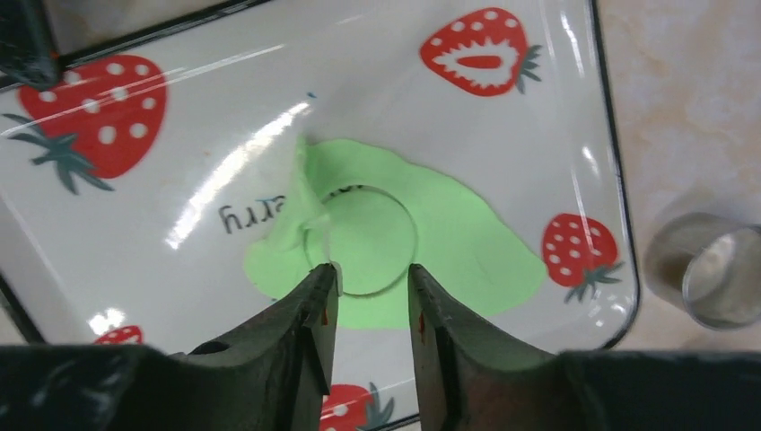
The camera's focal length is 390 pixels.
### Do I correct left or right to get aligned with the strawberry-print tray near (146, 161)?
left

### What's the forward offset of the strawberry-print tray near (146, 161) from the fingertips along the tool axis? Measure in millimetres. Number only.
81

